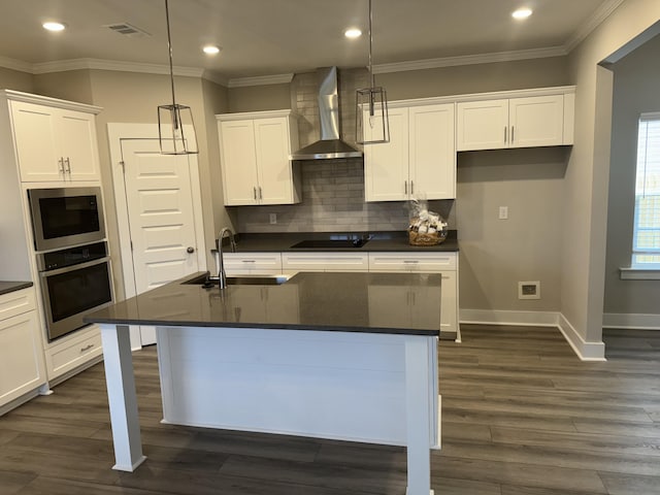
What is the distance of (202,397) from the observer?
276 centimetres

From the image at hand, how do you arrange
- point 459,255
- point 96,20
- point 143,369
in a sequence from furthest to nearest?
point 459,255 → point 143,369 → point 96,20

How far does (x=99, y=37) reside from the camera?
3338 mm

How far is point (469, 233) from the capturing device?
4492 millimetres

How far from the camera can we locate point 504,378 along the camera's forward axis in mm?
3309

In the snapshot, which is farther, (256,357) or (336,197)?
(336,197)

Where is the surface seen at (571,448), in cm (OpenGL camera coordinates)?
(130, -108, -245)

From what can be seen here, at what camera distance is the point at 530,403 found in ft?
9.64

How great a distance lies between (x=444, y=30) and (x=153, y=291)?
281 centimetres

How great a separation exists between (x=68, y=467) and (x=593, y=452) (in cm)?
282

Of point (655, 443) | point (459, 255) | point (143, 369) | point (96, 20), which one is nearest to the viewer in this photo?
point (655, 443)

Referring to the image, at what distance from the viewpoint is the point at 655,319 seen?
425 cm

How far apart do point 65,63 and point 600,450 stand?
15.6ft

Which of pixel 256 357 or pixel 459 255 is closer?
pixel 256 357

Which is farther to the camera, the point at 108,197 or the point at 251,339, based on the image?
the point at 108,197

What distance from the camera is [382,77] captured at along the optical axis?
4430mm

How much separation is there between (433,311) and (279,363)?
98 cm

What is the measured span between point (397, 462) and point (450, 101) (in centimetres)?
302

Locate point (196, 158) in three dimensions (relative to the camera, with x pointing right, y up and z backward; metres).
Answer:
(-1.25, 0.84, -4.26)

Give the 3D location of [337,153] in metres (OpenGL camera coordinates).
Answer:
(0.07, 0.85, -4.09)

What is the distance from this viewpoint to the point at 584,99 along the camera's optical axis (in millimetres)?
3586

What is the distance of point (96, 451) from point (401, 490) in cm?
174

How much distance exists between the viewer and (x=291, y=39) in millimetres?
3562
